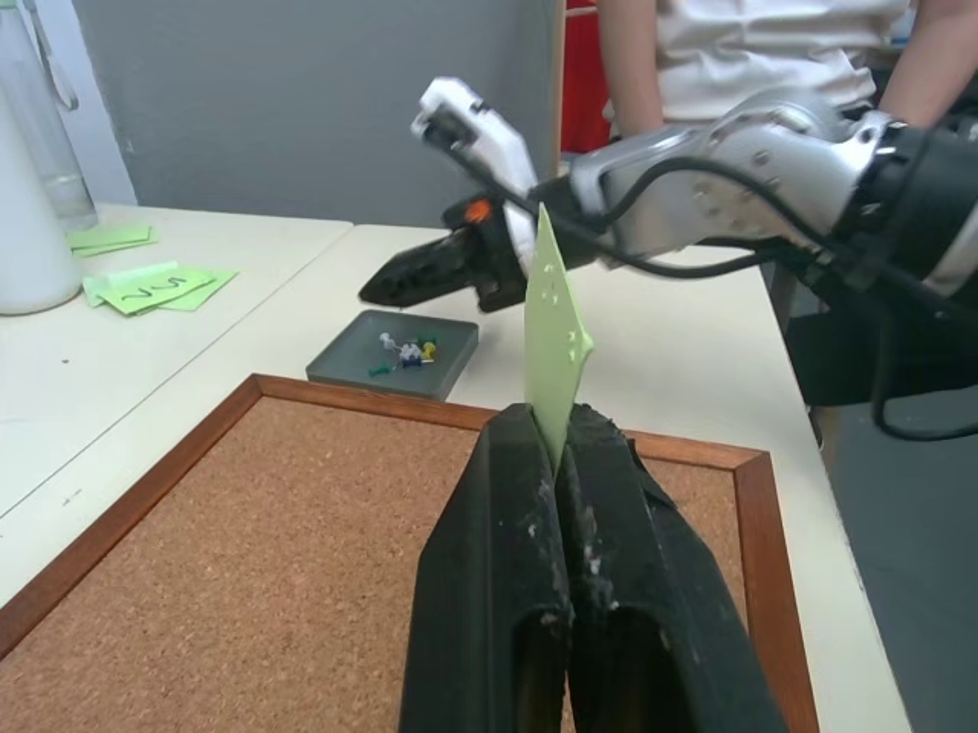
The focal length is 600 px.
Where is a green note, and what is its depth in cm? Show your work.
Pixel: (138, 297)
Edge pixels: (112, 303), (210, 273)
Span in the image = √((210 − 112)² + (303 − 273)²) = 102 px
Actual span ≈ 8.3 cm
Depth = focal length × actual span / span in the image = 600 × 8.3 / 102 = 48.8 cm
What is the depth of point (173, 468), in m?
0.307
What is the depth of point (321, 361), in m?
0.390
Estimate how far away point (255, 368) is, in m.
0.397
